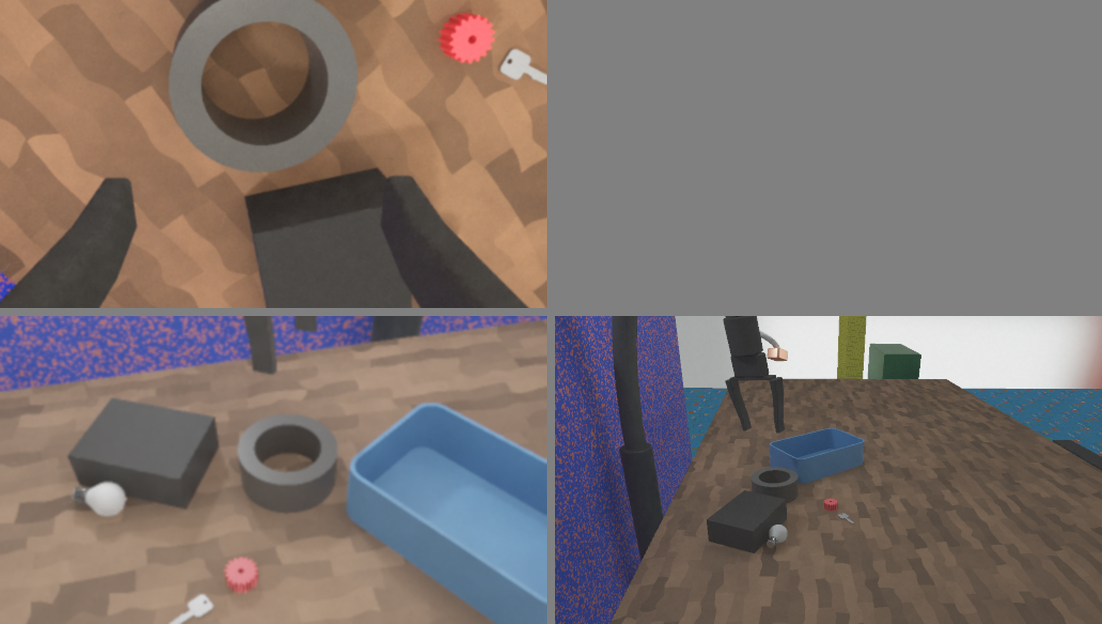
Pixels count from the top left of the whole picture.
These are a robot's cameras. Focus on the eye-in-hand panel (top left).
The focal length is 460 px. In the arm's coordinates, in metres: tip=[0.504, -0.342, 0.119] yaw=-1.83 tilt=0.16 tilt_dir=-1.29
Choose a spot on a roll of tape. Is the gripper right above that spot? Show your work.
Roll of tape: pixel (295, 121)
Spot straight below the gripper: (224, 81)
Error right in the image: about 0.044 m
Error up in the image: about -0.021 m
Image right, in the arm's axes = (cos(yaw), sin(yaw)) = (cos(-1.83), sin(-1.83)) = (-0.256, -0.967)
Image up, in the arm's axes = (-sin(yaw), cos(yaw)) = (0.967, -0.256)
Move = error right * image right + error up * image up = 0.044 * (-0.256, -0.967) + (-0.021) * (0.967, -0.256) = (-0.032, -0.037) m
Goal = tip + move = (0.504, -0.342) + (-0.032, -0.037) = (0.472, -0.379) m
Length of the move = sqrt((-0.032)^2 + (-0.037)^2) = 0.049 m
Lined up (within 0.02 m)? 0.049 >= 0.02, so no
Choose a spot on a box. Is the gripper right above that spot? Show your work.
Box: pixel (330, 276)
Spot straight below the gripper: (224, 81)
Error right in the image: about 0.065 m
Error up in the image: about -0.130 m
Image right, in the arm's axes = (cos(yaw), sin(yaw)) = (cos(-1.83), sin(-1.83)) = (-0.256, -0.967)
Image up, in the arm's axes = (-sin(yaw), cos(yaw)) = (0.967, -0.256)
Move = error right * image right + error up * image up = 0.065 * (-0.256, -0.967) + (-0.130) * (0.967, -0.256) = (-0.142, -0.030) m
Goal = tip + move = (0.504, -0.342) + (-0.142, -0.030) = (0.362, -0.372) m
Length of the move = sqrt((-0.142)^2 + (-0.030)^2) = 0.145 m
Lined up (within 0.02 m)? 0.145 >= 0.02, so no
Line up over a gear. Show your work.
Gear: pixel (466, 38)
Spot straight below the gripper: (224, 81)
Error right in the image: about 0.166 m
Error up in the image: about 0.027 m
Image right, in the arm's axes = (cos(yaw), sin(yaw)) = (cos(-1.83), sin(-1.83)) = (-0.256, -0.967)
Image up, in the arm's axes = (-sin(yaw), cos(yaw)) = (0.967, -0.256)
Move = error right * image right + error up * image up = 0.166 * (-0.256, -0.967) + 0.027 * (0.967, -0.256) = (-0.016, -0.167) m
Goal = tip + move = (0.504, -0.342) + (-0.016, -0.167) = (0.488, -0.509) m
Length of the move = sqrt((-0.016)^2 + (-0.167)^2) = 0.168 m
Lined up to begin with (within 0.02 m)? 0.168 >= 0.02, so no
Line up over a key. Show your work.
Key: pixel (521, 67)
Spot straight below the gripper: (224, 81)
Error right in the image: about 0.220 m
Error up in the image: about 0.001 m
Image right, in the arm's axes = (cos(yaw), sin(yaw)) = (cos(-1.83), sin(-1.83)) = (-0.256, -0.967)
Image up, in the arm's axes = (-sin(yaw), cos(yaw)) = (0.967, -0.256)
Move = error right * image right + error up * image up = 0.220 * (-0.256, -0.967) + 0.001 * (0.967, -0.256) = (-0.055, -0.213) m
Goal = tip + move = (0.504, -0.342) + (-0.055, -0.213) = (0.449, -0.555) m
Length of the move = sqrt((-0.055)^2 + (-0.213)^2) = 0.220 m
Lined up to begin with (within 0.02 m)? 0.220 >= 0.02, so no
